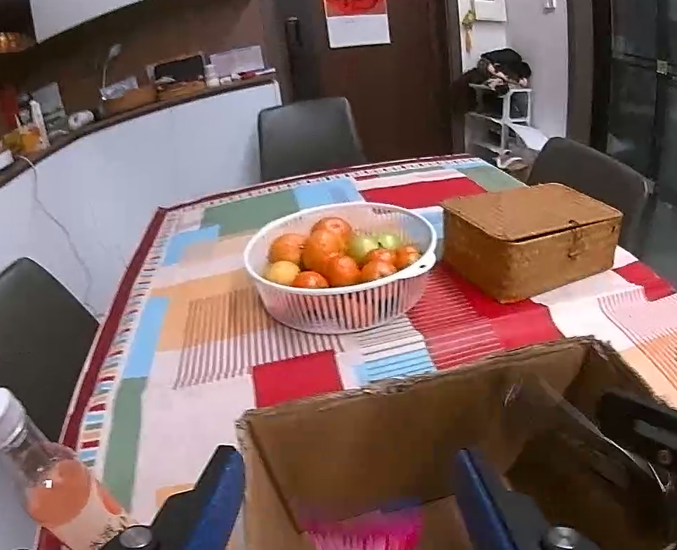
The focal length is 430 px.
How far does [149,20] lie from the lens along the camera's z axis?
1.691 metres

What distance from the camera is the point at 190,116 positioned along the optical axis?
173.0cm

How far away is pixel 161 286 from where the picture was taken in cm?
70.6

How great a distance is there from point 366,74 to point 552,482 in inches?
92.71

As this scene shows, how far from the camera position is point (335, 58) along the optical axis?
2.160m

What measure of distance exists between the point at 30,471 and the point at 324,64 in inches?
92.20

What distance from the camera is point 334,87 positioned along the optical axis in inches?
88.39

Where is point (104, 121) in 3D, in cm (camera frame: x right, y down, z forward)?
(-104.2, -73.4, 166.2)

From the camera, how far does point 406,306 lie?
1.766ft

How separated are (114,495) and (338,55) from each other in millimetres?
2312

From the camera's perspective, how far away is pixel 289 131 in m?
1.612

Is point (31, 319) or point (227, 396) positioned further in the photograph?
point (31, 319)

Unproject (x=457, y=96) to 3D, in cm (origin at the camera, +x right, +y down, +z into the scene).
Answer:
(63.8, -100.6, 218.5)

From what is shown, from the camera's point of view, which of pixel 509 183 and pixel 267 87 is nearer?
pixel 509 183

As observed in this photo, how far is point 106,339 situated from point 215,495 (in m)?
0.587

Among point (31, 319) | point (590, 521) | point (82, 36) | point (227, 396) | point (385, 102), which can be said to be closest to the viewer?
point (590, 521)

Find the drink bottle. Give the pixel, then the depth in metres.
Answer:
[51,485], 0.218 metres

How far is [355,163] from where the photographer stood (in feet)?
5.384
